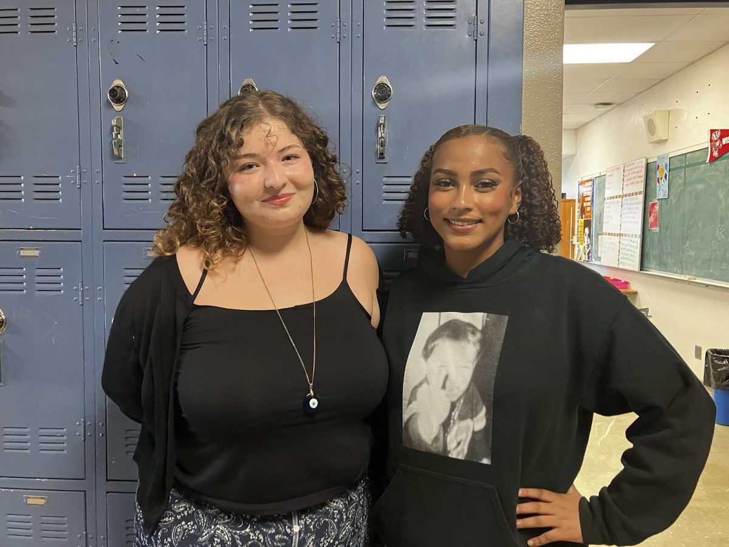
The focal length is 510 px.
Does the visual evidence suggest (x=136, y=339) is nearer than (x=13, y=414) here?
Yes

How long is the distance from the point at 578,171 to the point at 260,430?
7.10 m

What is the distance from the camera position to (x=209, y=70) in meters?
1.70

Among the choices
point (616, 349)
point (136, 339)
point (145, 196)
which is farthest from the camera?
point (145, 196)

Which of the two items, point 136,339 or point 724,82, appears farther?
point 724,82

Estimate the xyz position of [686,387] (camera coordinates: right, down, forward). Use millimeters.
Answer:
(654, 231, 1025)

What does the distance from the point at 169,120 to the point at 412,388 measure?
1.22 metres

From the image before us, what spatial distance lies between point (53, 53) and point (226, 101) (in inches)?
36.7

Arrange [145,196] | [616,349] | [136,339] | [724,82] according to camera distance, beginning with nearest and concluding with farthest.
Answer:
[616,349]
[136,339]
[145,196]
[724,82]

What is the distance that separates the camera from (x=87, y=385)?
5.80 ft

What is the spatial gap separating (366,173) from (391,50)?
409 millimetres

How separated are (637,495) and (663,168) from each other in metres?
4.52

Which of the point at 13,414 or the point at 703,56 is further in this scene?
the point at 703,56

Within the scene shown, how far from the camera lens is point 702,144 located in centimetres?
415

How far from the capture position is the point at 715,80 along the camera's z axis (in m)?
4.11

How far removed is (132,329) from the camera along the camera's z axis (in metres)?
1.21

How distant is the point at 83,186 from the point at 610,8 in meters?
2.04

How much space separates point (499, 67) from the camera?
1656mm

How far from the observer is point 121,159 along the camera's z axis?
1724mm

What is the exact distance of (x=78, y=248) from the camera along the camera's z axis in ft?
5.74

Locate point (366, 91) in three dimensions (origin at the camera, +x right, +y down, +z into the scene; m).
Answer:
(0.01, -0.60, 1.68)

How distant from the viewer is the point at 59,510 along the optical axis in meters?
1.80

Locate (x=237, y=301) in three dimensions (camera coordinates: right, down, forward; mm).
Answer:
(-300, 65, 1189)
